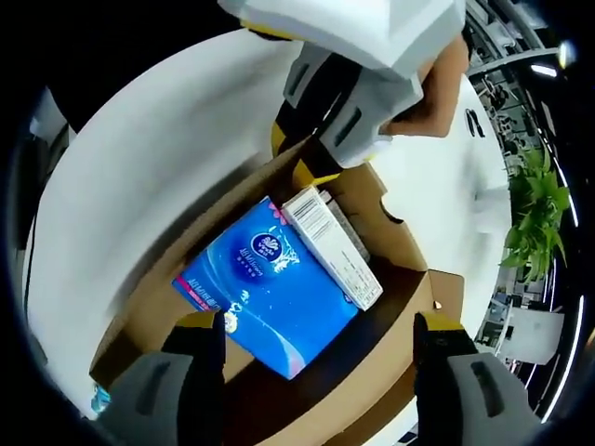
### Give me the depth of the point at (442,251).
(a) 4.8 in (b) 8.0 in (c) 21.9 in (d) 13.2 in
d

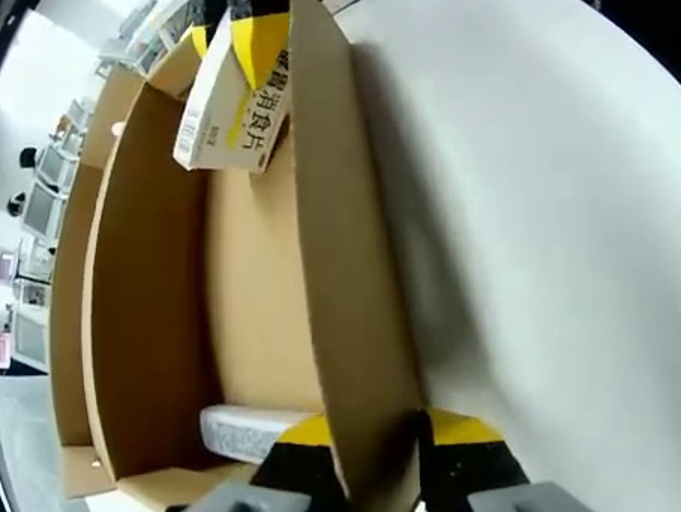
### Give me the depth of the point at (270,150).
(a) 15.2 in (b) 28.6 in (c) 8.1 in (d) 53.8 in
c

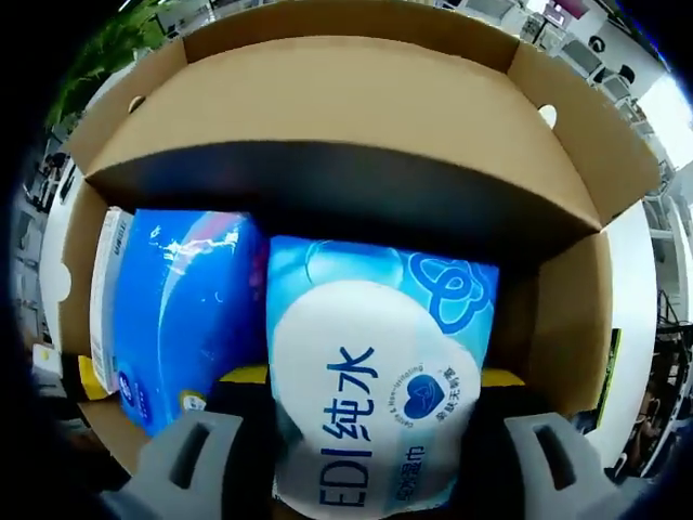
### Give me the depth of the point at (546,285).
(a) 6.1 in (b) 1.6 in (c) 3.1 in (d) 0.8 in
c

